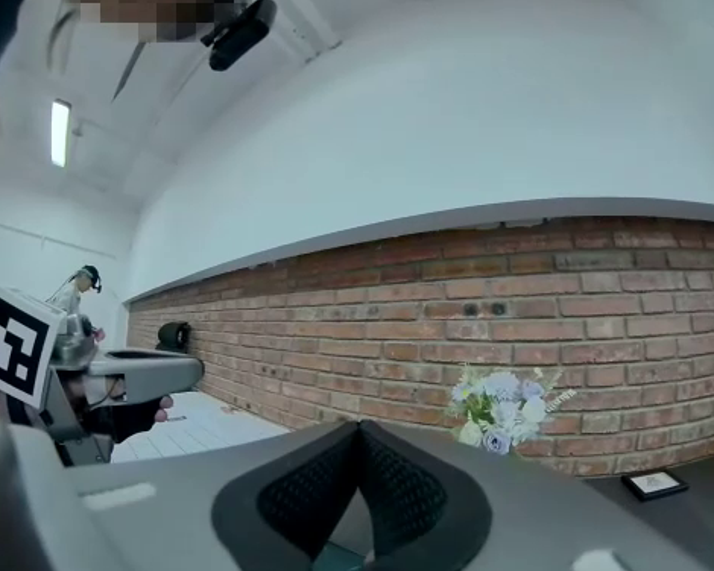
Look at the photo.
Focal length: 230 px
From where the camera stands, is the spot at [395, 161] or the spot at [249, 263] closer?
The spot at [395, 161].
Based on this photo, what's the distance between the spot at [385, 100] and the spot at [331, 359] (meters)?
~0.91 m.
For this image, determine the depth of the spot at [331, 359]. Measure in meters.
~0.72 m.
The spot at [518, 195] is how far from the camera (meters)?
~0.43 m.
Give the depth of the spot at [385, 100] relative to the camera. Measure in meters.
~0.70 m.
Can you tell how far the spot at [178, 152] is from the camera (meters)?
~2.04 m.
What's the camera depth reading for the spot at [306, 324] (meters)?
~0.81 m.
